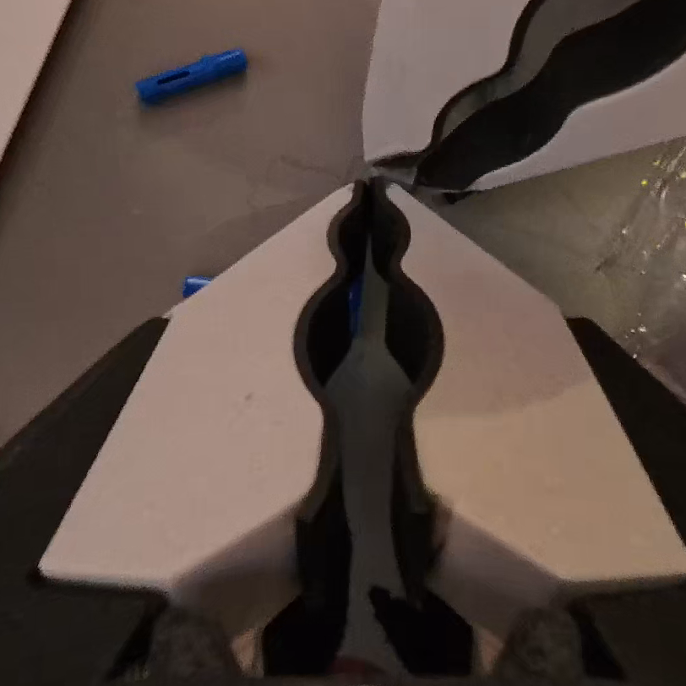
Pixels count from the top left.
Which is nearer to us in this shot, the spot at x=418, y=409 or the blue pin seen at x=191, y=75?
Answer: the spot at x=418, y=409
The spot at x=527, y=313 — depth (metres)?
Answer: 0.095m
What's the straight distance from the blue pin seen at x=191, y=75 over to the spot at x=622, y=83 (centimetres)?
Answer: 8.7cm
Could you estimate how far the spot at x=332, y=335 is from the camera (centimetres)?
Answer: 10.5cm
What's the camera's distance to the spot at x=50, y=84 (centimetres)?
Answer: 13.9cm
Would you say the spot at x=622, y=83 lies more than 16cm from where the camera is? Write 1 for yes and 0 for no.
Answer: 0
